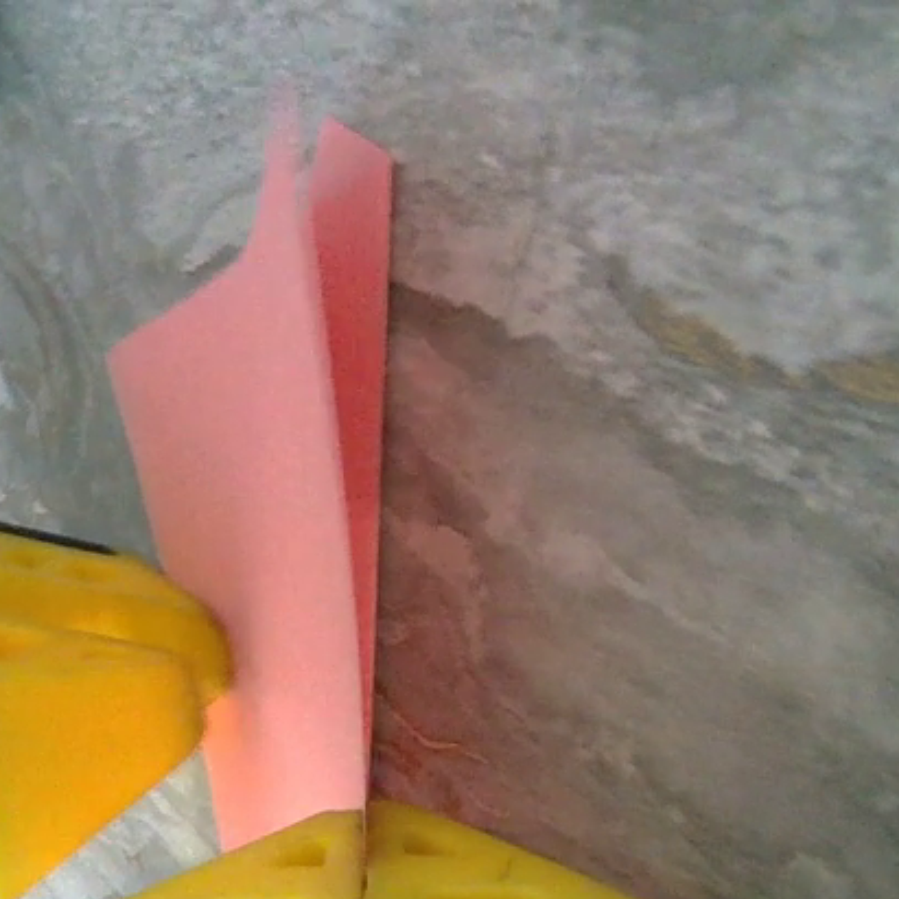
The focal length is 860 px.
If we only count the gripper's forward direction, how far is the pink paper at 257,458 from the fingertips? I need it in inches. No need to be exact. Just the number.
2
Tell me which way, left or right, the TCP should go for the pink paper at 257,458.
left
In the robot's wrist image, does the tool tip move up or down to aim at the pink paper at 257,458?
up
